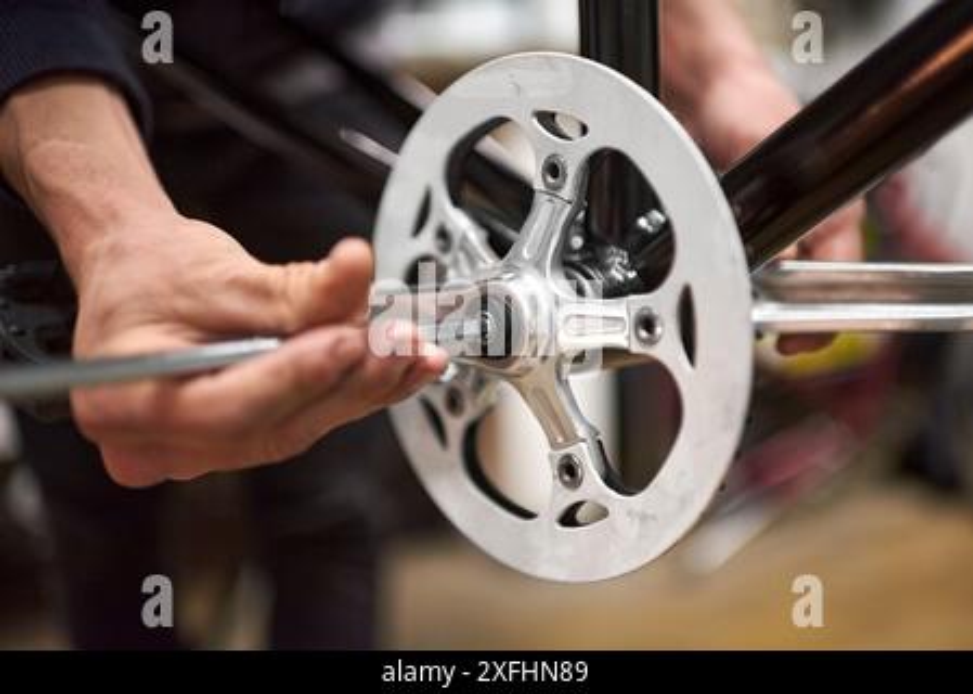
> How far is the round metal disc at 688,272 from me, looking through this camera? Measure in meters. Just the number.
0.673
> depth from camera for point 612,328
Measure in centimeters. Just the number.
70.7
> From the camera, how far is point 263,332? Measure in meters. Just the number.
0.622
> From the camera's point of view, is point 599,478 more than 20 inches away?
yep
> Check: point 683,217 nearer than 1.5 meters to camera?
yep
